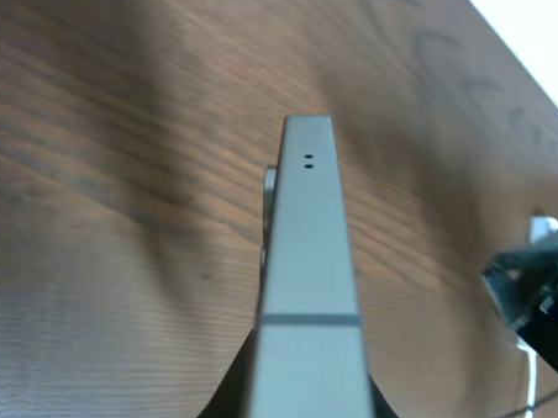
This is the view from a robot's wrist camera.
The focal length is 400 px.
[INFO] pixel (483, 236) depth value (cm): 50.2
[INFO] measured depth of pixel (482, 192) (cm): 50.0
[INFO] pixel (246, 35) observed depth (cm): 28.3
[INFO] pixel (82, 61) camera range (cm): 22.3
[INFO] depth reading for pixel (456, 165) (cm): 45.8
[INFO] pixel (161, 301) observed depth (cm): 25.1
